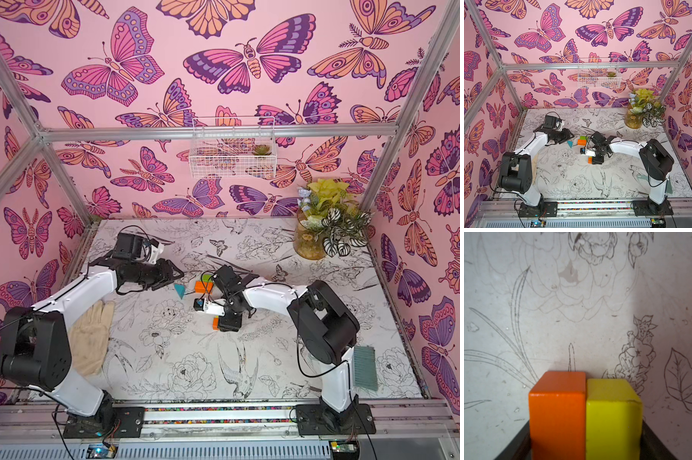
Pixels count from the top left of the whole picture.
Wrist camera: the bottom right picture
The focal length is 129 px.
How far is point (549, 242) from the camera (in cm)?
8.5
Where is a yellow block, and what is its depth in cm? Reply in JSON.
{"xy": [613, 419], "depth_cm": 6.9}
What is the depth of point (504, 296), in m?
0.09
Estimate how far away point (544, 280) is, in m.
0.09
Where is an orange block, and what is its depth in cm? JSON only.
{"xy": [558, 415], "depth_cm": 6.8}
